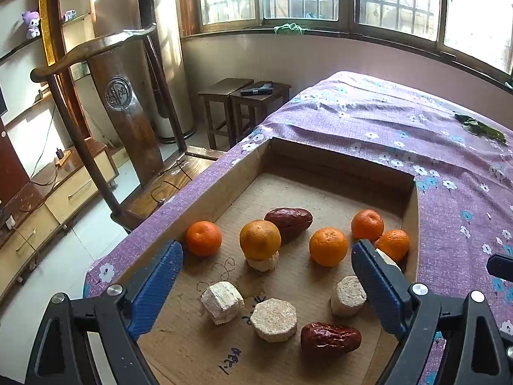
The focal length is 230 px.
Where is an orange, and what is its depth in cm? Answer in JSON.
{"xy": [328, 244], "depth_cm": 18.1}
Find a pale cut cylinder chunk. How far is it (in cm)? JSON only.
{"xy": [275, 316], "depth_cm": 13.7}
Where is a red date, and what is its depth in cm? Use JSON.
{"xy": [322, 340], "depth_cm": 12.1}
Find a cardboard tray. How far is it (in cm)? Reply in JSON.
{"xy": [186, 350], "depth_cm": 13.1}
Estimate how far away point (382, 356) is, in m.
0.11
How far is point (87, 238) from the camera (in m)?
1.08
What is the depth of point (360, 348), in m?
0.13
